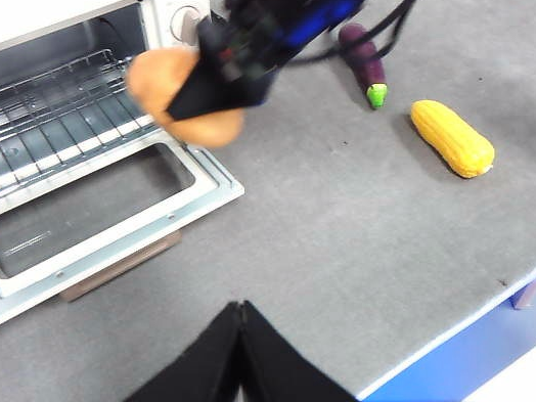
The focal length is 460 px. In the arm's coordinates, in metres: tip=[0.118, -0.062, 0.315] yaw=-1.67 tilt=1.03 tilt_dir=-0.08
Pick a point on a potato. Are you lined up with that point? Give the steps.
Potato: pixel (155, 77)
Going straight down, the gripper lands: below the image
Offset right in the image ~ -0.070 m
Offset up in the image ~ 0.271 m
Image right, in the arm's axes = (cos(yaw), sin(yaw)) = (cos(-1.67), sin(-1.67)) = (-0.099, -0.995)
Image up, in the arm's axes = (-sin(yaw), cos(yaw)) = (0.995, -0.099)
Move = offset right * image right + offset up * image up = -0.070 * (-0.099, -0.995) + 0.271 * (0.995, -0.099) = (0.277, 0.043) m
New position = tip + move = (0.118, -0.062) + (0.277, 0.043) = (0.395, -0.019) m
Length of the move = sqrt(0.277**2 + 0.043**2) = 0.280 m
Lined up (within 0.02 m)? 0.280 >= 0.02, so no
